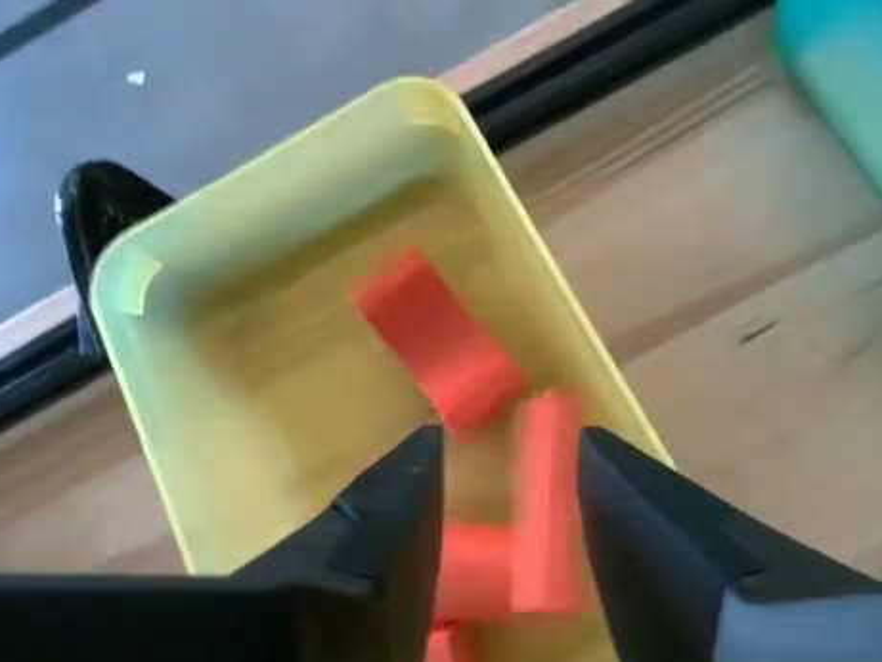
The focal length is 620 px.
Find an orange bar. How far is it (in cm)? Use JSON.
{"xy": [546, 471], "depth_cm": 19.4}
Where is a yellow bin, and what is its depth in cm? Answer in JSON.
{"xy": [274, 398], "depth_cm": 24.1}
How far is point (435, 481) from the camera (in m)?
0.09
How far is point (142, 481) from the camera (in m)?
0.24
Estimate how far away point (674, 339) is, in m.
0.22
